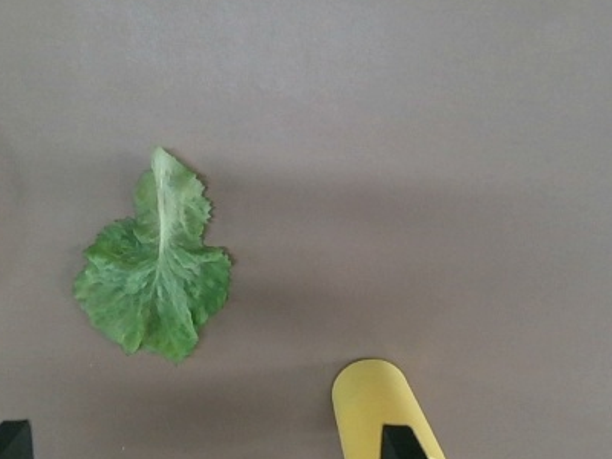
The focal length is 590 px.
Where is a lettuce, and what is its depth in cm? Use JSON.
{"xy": [153, 266], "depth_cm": 46.6}
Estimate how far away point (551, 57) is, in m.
0.445
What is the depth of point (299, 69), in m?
0.451
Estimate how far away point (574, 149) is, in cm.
45.9
